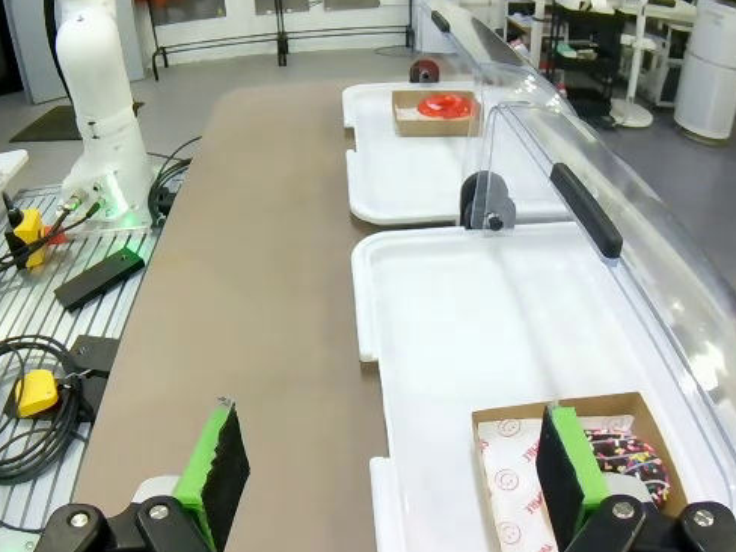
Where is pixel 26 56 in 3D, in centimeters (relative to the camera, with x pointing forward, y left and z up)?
(353.4, 274.0, 174.6)

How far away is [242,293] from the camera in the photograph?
56.9 centimetres

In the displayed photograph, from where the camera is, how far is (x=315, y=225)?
66.1 centimetres

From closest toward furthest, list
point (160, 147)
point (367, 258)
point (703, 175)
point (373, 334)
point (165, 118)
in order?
point (373, 334), point (367, 258), point (703, 175), point (160, 147), point (165, 118)

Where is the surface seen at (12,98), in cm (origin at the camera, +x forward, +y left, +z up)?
(398.9, 318.0, 156.9)

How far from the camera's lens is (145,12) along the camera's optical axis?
3.72 m

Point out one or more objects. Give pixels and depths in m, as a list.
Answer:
- chocolate sprinkled donut [626, 457]: 0.345 m
- floor grating [33, 308]: 0.766 m

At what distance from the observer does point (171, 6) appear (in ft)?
12.42

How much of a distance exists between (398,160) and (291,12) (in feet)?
12.35

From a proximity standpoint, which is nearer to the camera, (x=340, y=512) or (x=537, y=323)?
(x=340, y=512)

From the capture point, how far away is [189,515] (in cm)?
9.2

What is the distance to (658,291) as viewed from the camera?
26.1 cm

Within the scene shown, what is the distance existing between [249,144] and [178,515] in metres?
0.82

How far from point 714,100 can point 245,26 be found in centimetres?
343.2

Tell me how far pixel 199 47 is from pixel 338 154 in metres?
3.88

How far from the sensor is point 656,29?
2924 millimetres

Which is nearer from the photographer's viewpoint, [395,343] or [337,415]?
[337,415]

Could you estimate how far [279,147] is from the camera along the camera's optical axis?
0.84 meters
